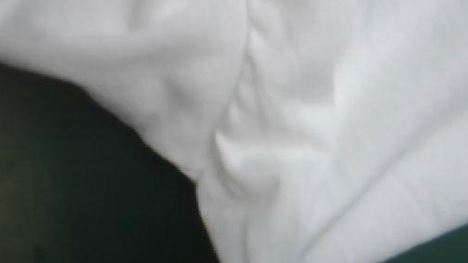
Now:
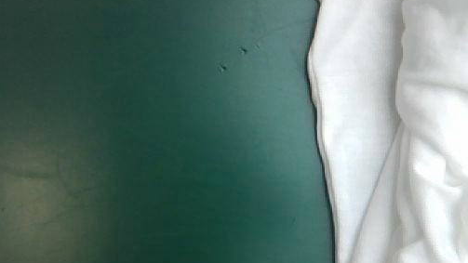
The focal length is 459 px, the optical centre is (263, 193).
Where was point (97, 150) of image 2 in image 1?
out of view
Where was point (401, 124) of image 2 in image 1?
out of view
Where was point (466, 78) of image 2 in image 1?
out of view
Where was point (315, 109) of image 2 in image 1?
out of view
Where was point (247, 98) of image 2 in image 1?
out of view
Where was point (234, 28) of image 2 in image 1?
out of view
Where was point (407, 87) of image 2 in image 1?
out of view
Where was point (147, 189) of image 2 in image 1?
out of view
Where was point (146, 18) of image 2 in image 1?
out of view
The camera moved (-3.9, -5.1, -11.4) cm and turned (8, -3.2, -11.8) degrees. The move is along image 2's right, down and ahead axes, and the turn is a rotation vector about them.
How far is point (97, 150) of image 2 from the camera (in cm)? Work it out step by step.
Same point in image 1: out of view, so can't triangulate
Depth ≈ 23.2 cm
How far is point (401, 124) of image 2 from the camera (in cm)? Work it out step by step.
Same point in image 1: out of view, so can't triangulate
Depth ≈ 24.1 cm
